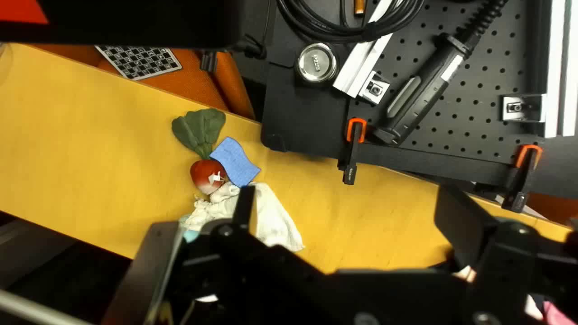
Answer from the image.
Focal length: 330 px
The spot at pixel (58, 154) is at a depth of 34.4 in.
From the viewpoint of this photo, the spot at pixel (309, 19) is 24.2 in away.
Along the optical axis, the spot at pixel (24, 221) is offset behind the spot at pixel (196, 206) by 11.5 in.
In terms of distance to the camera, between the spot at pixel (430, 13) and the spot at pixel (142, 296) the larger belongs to the spot at pixel (430, 13).
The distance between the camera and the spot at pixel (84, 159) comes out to 34.1 in.
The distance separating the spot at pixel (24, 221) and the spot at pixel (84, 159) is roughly 19.4 in.
